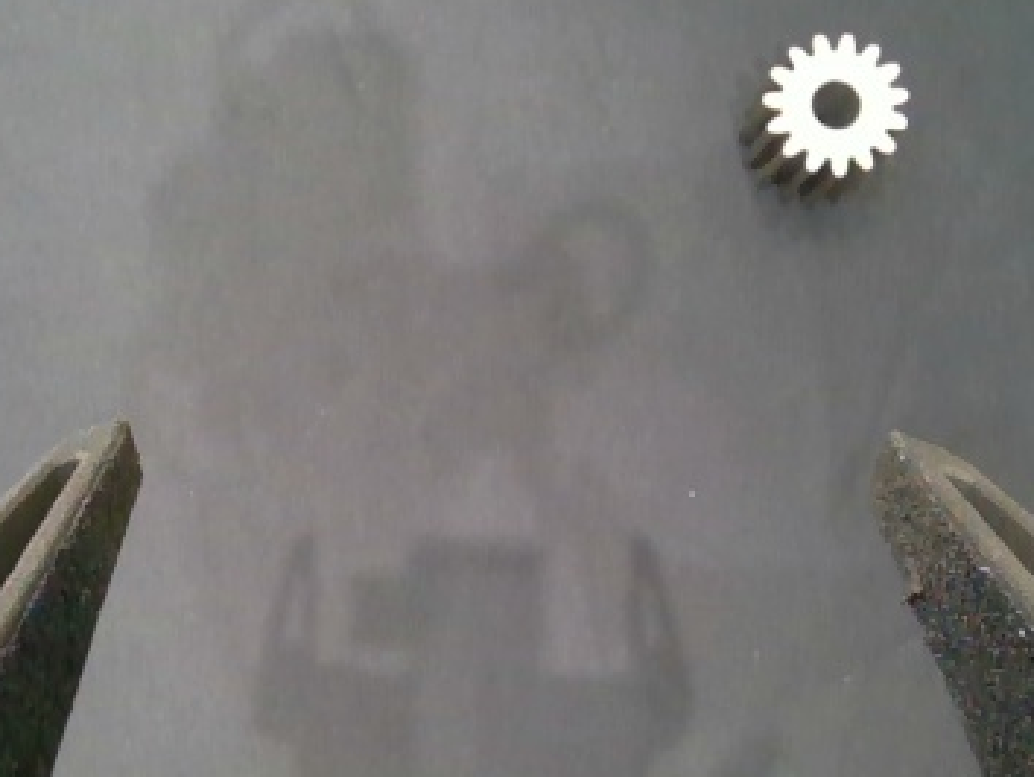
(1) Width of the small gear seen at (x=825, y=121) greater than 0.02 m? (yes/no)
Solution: yes
